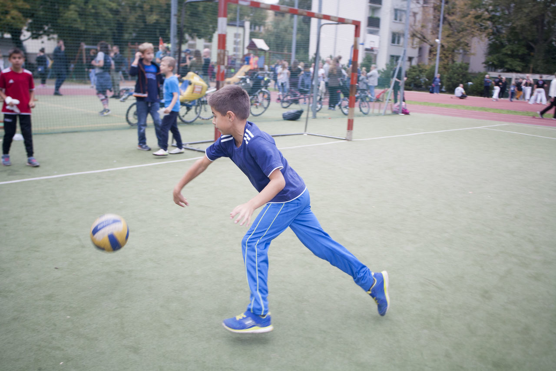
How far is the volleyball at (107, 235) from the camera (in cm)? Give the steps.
Endpoints: (90, 232), (129, 232)
Real size ≈ 30.0 cm
Apparent size = 129 - 90 = 39 px
Focal length ≈ 450 px
Distance from the camera = focal length × real size / apparent size = 450 × 30.0 / 39 = 346.2 cm
